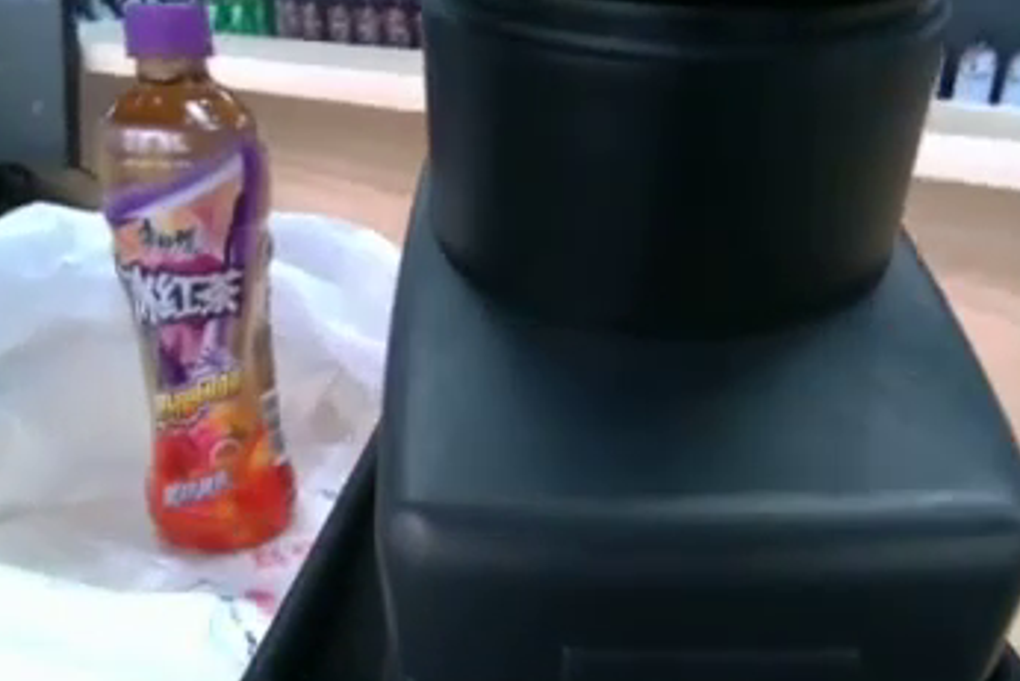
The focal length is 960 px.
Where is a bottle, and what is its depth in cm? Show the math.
Pixel: (181, 154)
Edge pixels: (171, 4), (216, 550)
Apparent size = √((216 − 171)² + (550 − 4)²) = 548 px
Actual size ≈ 21.8 cm
Depth = focal length × actual size ÷ apparent size = 960 × 21.8 ÷ 548 = 38.2 cm
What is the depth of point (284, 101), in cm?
68.1
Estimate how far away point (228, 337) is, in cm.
38.6
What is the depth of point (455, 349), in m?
0.063
